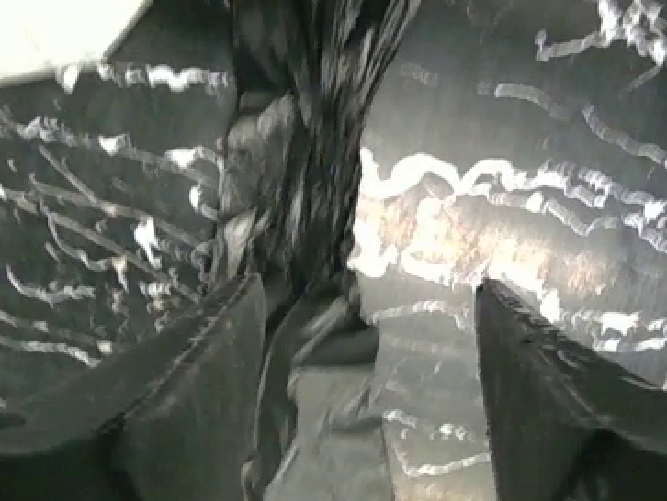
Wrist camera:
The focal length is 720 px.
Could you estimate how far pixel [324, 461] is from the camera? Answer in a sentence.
I'd say 36.7 centimetres.
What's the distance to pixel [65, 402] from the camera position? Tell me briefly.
Looks like 8.5 centimetres.
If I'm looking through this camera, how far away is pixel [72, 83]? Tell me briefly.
34.5 centimetres, roughly.
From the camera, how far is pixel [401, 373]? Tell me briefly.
Close to 37.1 centimetres.
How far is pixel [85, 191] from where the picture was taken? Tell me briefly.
Roughly 34.8 centimetres.
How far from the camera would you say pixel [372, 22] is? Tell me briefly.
About 36.2 centimetres.
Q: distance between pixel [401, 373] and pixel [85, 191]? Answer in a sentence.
That's roughly 18.0 centimetres.
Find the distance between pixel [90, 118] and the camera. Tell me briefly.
Approximately 34.7 centimetres.
